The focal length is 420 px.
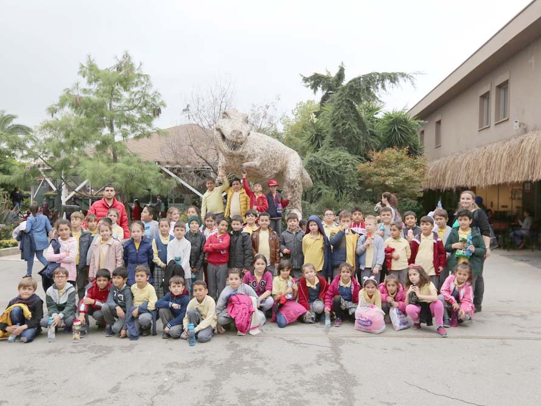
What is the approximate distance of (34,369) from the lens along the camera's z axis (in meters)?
3.55

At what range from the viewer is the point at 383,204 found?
6304 mm

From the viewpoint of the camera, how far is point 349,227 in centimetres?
551

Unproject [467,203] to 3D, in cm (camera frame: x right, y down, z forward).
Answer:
(246, 0, 523)

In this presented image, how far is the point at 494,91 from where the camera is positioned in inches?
506

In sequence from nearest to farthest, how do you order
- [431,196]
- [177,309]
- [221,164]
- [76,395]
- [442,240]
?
[76,395] → [177,309] → [442,240] → [221,164] → [431,196]

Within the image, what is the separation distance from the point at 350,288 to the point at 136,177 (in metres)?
7.48

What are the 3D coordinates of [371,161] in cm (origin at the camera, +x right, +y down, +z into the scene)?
(368, -151, 1523)

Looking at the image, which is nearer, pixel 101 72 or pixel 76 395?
pixel 76 395

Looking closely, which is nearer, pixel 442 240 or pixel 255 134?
pixel 442 240

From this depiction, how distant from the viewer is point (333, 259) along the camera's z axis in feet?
17.8

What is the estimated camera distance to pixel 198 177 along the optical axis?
1596cm

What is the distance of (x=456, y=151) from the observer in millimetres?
15694

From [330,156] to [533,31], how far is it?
255 inches

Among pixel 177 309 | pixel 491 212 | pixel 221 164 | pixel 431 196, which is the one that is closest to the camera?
pixel 177 309

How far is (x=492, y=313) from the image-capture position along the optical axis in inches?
211

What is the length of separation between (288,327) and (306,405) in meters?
1.90

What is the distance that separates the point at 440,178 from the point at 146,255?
1100 centimetres

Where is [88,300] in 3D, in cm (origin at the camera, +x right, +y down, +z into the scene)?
(-194, 104, 446)

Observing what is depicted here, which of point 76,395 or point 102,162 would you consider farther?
point 102,162

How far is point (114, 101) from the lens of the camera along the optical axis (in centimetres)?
1220

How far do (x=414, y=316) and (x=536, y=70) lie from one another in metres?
8.93

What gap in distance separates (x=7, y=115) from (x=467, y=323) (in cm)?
3296
